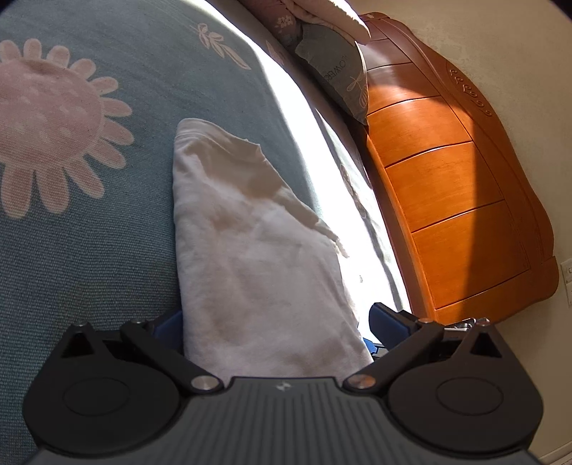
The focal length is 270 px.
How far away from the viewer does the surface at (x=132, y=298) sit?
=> Approx. 11.7 cm
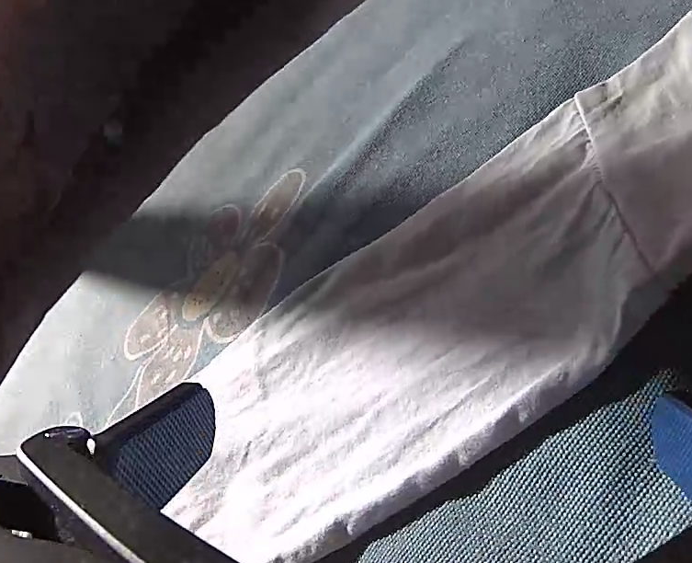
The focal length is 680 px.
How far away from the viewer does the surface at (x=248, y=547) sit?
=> Approx. 21.7 cm
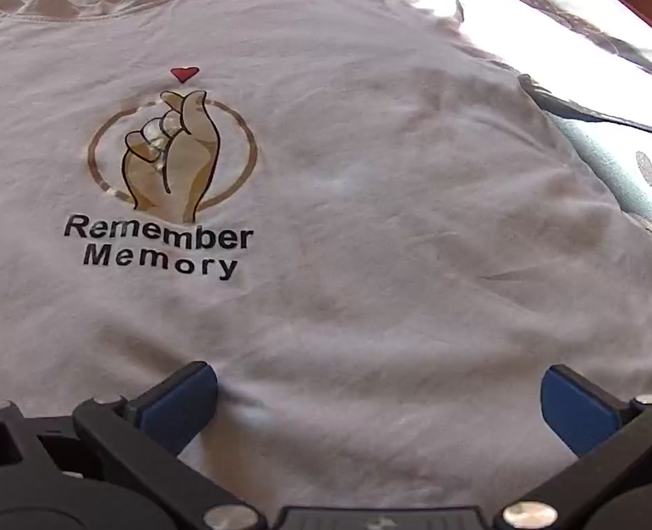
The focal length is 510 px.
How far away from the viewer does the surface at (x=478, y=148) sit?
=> Approx. 26.9 cm
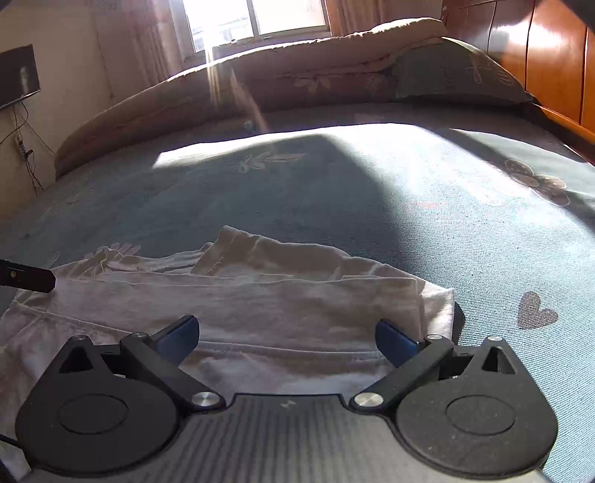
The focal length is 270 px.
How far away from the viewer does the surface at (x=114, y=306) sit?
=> Approx. 20.9 cm
